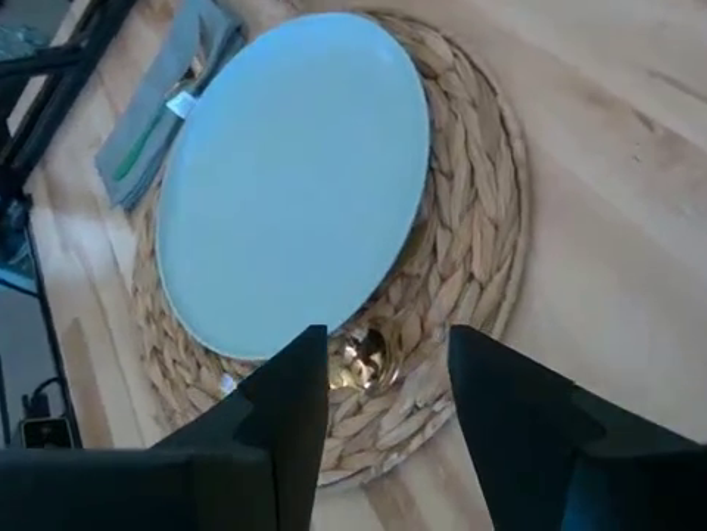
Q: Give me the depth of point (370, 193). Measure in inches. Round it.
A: 13 in.
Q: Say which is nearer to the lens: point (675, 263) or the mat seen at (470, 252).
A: Point (675, 263).
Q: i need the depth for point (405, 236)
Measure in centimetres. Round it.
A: 28 cm.
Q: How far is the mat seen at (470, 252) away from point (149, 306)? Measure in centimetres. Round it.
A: 31 cm.
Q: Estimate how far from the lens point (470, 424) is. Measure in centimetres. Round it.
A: 9 cm.
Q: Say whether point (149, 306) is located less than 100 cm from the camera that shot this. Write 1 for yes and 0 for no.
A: 1
